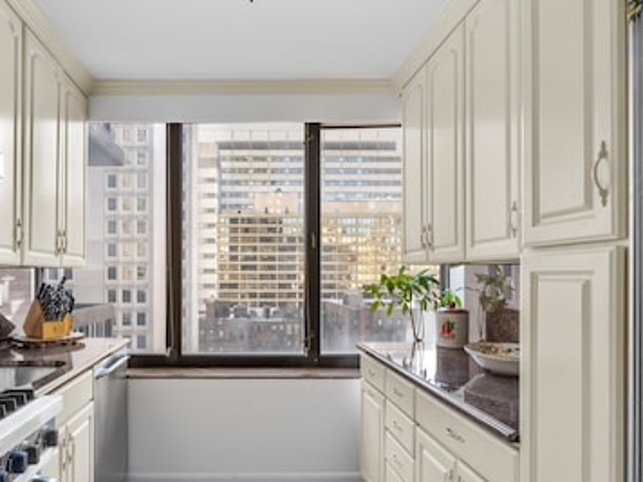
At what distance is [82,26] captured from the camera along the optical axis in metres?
2.80

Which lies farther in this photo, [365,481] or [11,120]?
[365,481]

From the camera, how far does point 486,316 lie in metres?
3.15

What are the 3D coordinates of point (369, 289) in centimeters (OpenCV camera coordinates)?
(26, 28, 350)

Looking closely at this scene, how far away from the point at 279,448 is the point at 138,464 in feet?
2.84

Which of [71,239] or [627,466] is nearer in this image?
[627,466]

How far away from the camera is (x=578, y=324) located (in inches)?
49.7

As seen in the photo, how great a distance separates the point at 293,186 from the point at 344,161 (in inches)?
14.0

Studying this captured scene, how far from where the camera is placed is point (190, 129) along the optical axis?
3893 millimetres

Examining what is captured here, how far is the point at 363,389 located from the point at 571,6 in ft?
8.42

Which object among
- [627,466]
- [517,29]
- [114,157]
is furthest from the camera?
[114,157]

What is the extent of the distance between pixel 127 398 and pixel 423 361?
1806mm

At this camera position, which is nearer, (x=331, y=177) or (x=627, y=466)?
(x=627, y=466)

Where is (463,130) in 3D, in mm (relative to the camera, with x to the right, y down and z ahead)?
(580, -456, 2667)

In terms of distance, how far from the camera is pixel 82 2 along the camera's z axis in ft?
8.45

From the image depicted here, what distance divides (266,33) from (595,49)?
197 centimetres

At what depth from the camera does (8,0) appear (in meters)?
2.31

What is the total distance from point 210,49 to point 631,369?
2615 mm

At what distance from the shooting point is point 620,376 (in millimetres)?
1138

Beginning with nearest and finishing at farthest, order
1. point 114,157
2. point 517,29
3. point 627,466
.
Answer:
point 627,466, point 517,29, point 114,157

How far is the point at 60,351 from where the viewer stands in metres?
2.83

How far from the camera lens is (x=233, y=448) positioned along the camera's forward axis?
3.64m

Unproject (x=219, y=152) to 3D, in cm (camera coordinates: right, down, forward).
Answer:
(-67, -57, 392)
